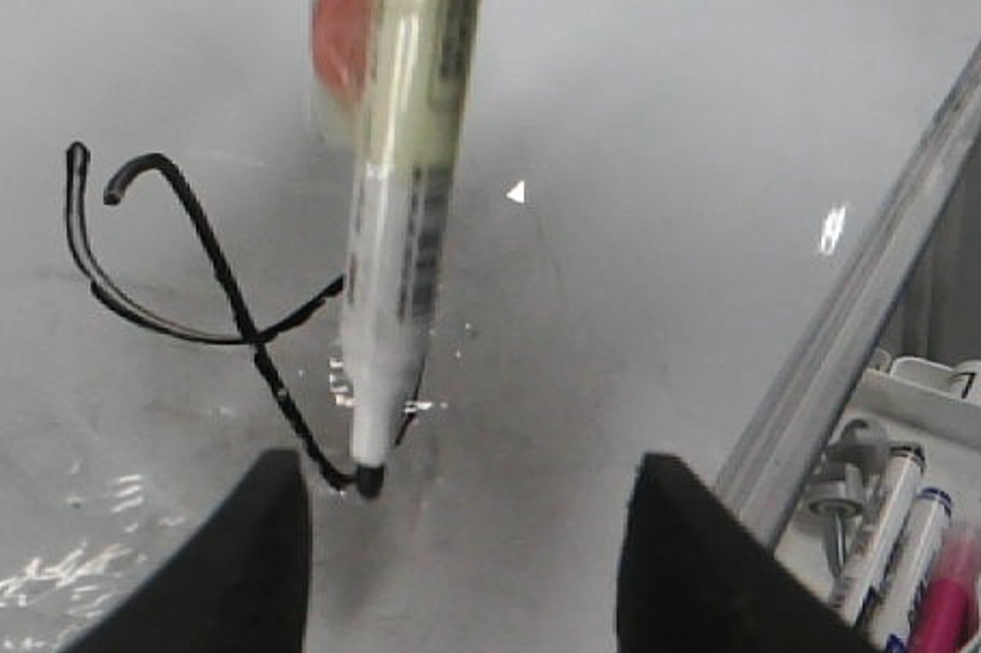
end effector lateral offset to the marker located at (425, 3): left by 0.4 cm
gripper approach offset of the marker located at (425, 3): 4.2 cm
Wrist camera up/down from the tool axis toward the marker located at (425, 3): up
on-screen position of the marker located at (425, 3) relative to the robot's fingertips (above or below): above
